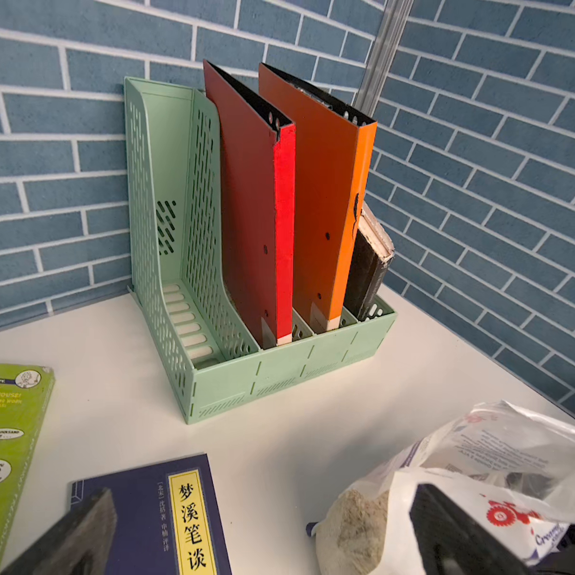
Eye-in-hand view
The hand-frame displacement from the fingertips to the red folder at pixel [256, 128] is 0.6 cm left, 9.1 cm up and 22.1 cm forward.
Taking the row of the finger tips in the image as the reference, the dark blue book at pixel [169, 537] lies below it.
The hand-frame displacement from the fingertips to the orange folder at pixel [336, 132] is 6.5 cm right, 8.9 cm up and 26.0 cm forward.
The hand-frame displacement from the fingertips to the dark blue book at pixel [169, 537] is 8.4 cm left, 21.5 cm down and 10.9 cm forward.
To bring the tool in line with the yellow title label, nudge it left.
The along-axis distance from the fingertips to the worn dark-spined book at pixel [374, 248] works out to 28.7 cm.
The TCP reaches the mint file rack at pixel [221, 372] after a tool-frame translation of 4.5 cm left, 12.4 cm down and 21.4 cm forward.
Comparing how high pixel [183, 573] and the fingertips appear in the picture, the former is lower.
